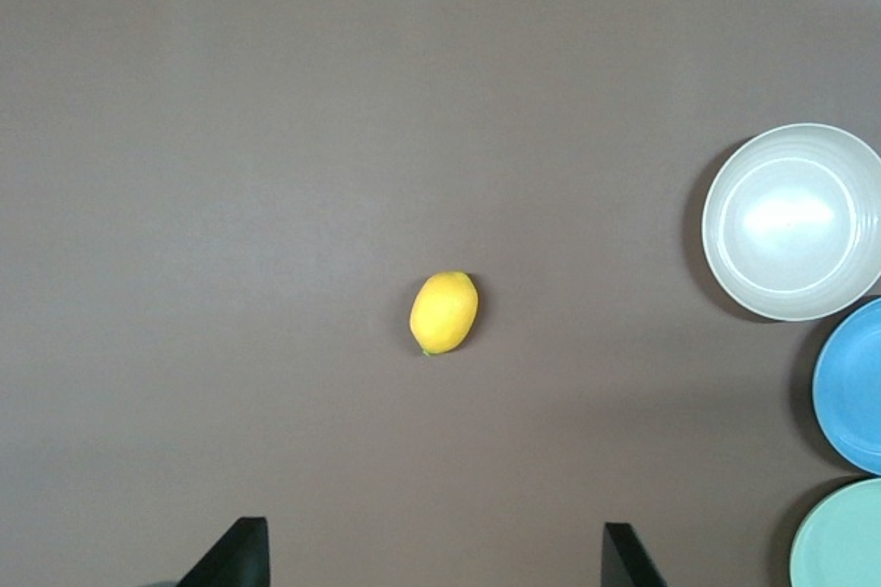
Q1. What's the gripper-frame vertical offset between the gripper's line and the lemon? I need it in centimeters. Tell me briefly.
A1. I'd say 4.9 cm up.

Q2. Along the direction of approach, how far does the lemon lie ahead of the tips? I need it in centimeters. Tell me briefly.
A2. Still 40.0 cm.

